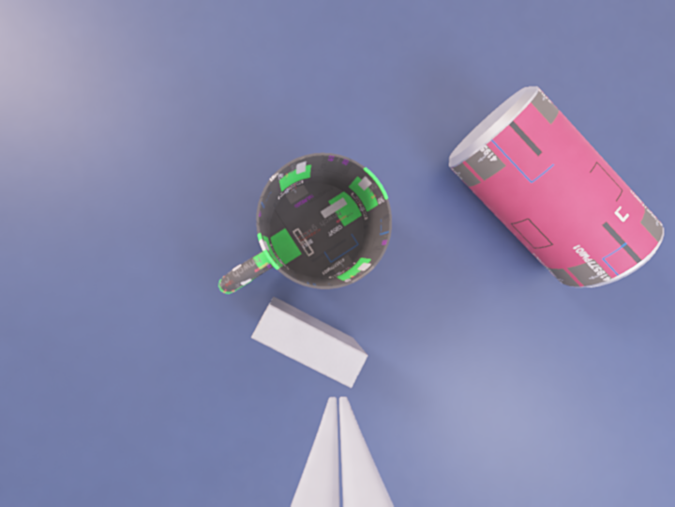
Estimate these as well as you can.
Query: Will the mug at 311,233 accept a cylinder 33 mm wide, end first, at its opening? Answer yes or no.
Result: Yes.
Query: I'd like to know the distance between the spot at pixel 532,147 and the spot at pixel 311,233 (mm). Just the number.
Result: 140
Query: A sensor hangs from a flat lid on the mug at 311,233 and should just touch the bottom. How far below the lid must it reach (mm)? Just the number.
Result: 53
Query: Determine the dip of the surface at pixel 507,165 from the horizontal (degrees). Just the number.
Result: 47
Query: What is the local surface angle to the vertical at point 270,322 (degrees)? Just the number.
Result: 90
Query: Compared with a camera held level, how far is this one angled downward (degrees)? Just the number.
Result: 82
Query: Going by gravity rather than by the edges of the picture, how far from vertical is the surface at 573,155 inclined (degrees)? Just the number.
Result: 86
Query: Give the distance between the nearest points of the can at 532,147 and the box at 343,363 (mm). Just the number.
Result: 125
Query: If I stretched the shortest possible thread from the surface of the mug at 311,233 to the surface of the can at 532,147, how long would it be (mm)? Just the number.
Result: 60
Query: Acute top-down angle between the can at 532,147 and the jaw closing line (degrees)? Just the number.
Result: 46
